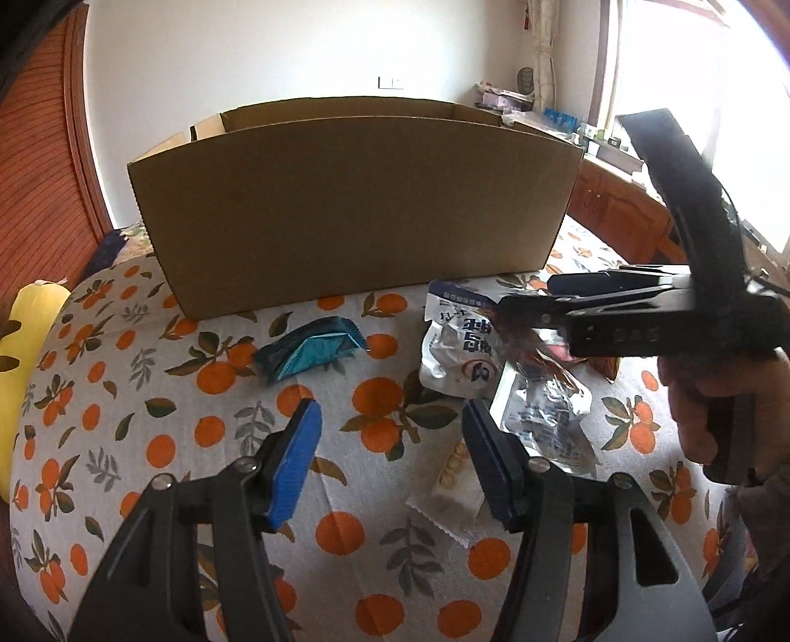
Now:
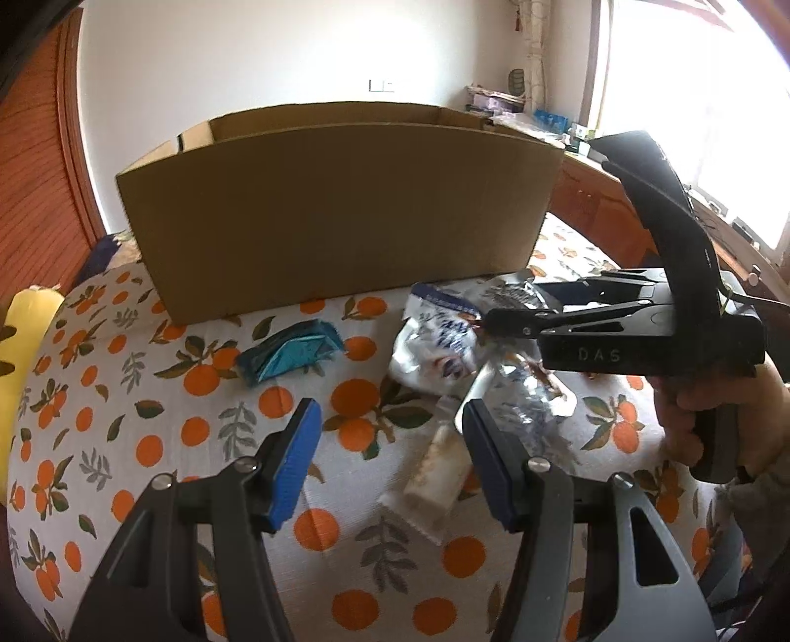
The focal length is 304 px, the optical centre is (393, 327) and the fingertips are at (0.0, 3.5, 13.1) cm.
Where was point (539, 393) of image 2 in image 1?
[560, 394]
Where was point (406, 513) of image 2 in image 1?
[434, 515]
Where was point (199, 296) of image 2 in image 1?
[213, 290]
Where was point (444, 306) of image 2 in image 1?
[463, 303]
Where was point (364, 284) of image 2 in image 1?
[381, 280]
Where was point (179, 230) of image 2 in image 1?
[194, 222]
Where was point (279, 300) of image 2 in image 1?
[295, 296]
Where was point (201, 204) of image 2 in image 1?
[217, 194]
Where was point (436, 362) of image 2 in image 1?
[465, 366]
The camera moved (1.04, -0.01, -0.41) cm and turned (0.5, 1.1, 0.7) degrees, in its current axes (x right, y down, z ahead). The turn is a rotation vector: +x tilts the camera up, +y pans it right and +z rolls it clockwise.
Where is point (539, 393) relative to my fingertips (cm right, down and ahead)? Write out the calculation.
Same point in image 1: (560, 394)
Lens distortion: too large to triangulate
Depth ≈ 15.1 cm
Right of the camera ≈ 8.0 cm
Down from the camera ≈ 3.6 cm
From the fingertips = (right, down, depth) - fingertips = (8.0, 3.6, 15.1) - (0.0, 3.5, 13.1) = (8.0, 0.1, 2.0) cm
If I closed now, would that point be between the fingertips? no
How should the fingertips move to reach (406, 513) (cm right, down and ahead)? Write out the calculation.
Same point in image 1: (434, 515)
Lens distortion: too large to triangulate
Depth ≈ 12.3 cm
Right of the camera ≈ 0.6 cm
Down from the camera ≈ 8.7 cm
From the fingertips = (right, down, depth) - fingertips = (0.6, 8.7, 12.3) - (0.0, 3.5, 13.1) = (0.6, 5.2, -0.8) cm
If I closed now, would that point be between the fingertips? no
